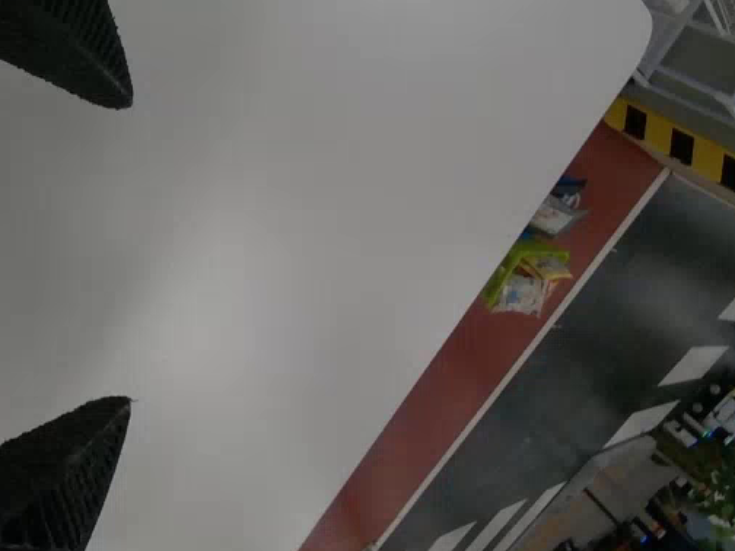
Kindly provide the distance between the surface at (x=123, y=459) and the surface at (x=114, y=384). About 8.8 centimetres
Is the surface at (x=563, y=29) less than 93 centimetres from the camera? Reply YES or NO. YES
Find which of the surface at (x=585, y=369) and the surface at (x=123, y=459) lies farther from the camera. The surface at (x=585, y=369)
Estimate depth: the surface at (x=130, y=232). About 31.4 centimetres
